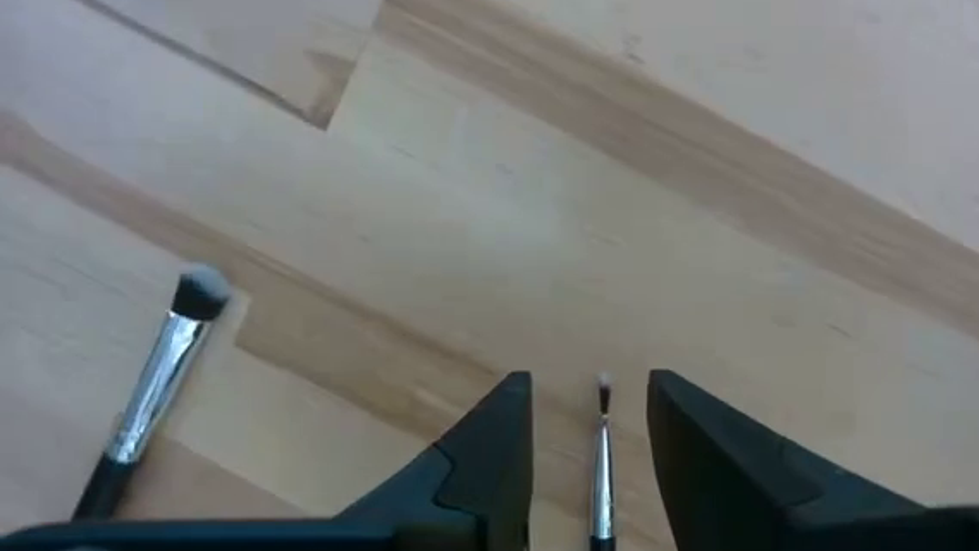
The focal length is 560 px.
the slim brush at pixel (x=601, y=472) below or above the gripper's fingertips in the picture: below
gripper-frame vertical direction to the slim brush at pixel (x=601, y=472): down
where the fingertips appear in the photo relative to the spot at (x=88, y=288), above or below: below
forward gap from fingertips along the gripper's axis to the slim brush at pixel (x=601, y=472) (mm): 18
